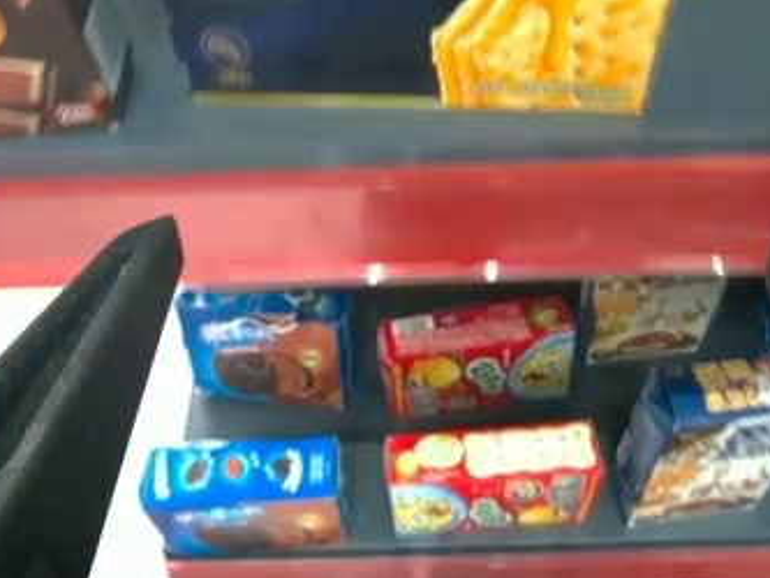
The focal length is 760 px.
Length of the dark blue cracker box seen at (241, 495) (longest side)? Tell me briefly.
Around 13.1cm, longest side.
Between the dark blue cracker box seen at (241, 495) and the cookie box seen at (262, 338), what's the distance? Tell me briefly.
It comes to 12.8cm.
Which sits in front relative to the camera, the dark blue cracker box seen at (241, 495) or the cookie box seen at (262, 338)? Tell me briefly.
The dark blue cracker box is closer to the camera.
